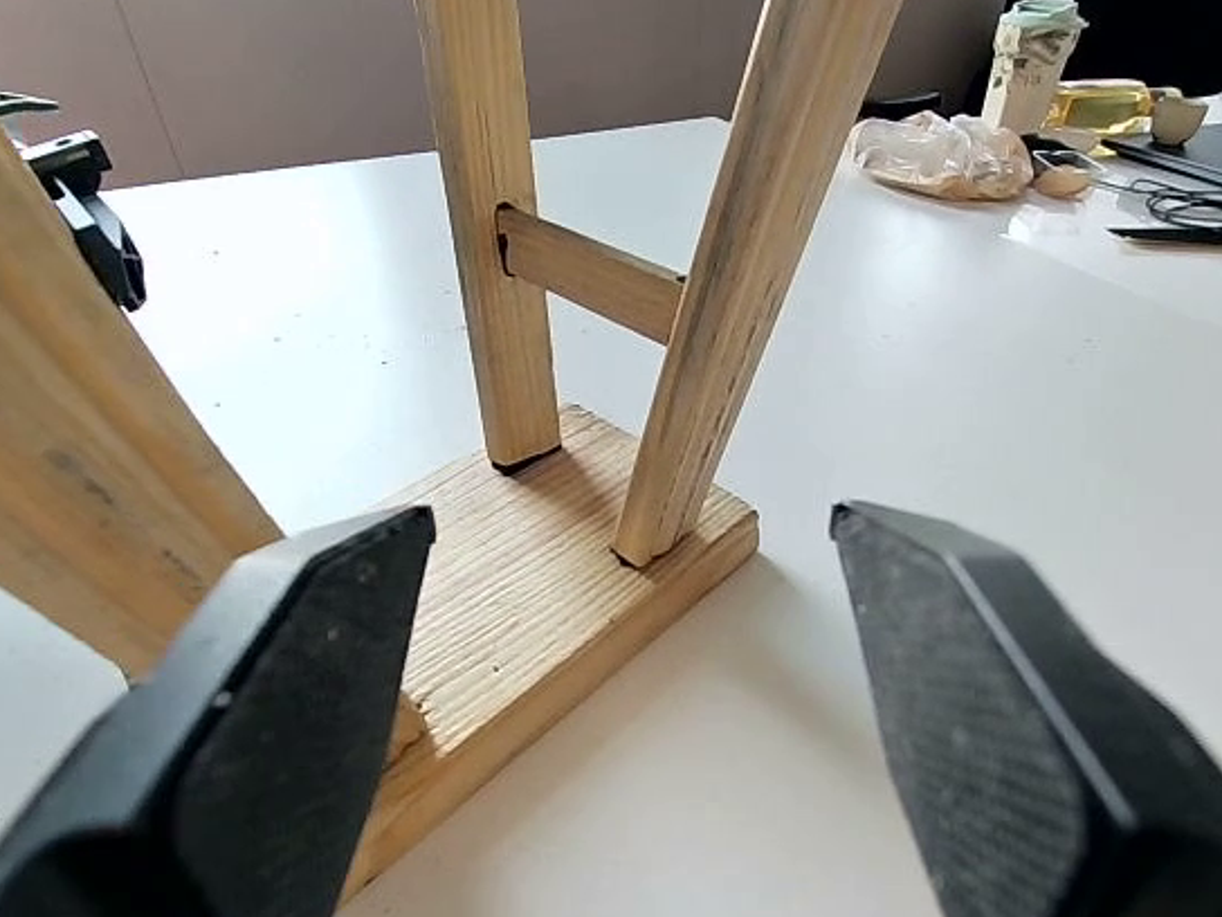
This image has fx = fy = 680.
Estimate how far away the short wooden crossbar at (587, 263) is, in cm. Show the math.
Real span ≈ 2.2 cm
Edge pixels: (571, 301), (597, 241)
Span in the image = √((597 - 571)² + (301 - 241)²) = 65 px
Distance from the camera = focal length · real span / span in the image = 680 · 2.2 / 65 = 23.0 cm
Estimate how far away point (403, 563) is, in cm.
9.4
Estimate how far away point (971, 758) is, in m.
0.07
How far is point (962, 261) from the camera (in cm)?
56.6
